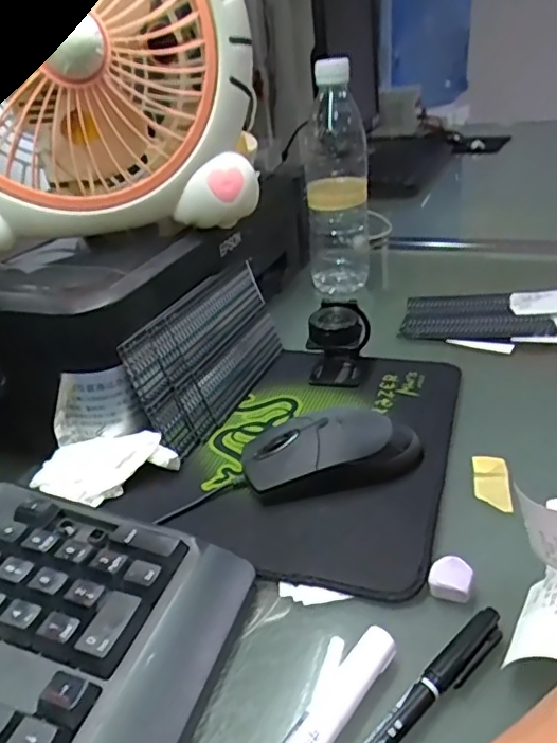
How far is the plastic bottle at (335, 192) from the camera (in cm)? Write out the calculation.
Endpoints: (334, 57), (338, 298)
Actual span ≈ 25.2 cm
Apparent span = √((338 - 334)² + (298 - 57)²) = 241 px
Focal length ≈ 590 px
Distance from the camera = focal length · actual span / apparent span = 590 · 25.2 / 241 = 61.7 cm
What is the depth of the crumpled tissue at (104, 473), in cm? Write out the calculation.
Endpoints: (30, 488), (174, 452)
Actual span ≈ 9.5 cm
Apparent span = √((174 - 30)² + (488 - 452)²) = 148 px
Distance from the camera = focal length · actual span / apparent span = 590 · 9.5 / 148 = 37.9 cm
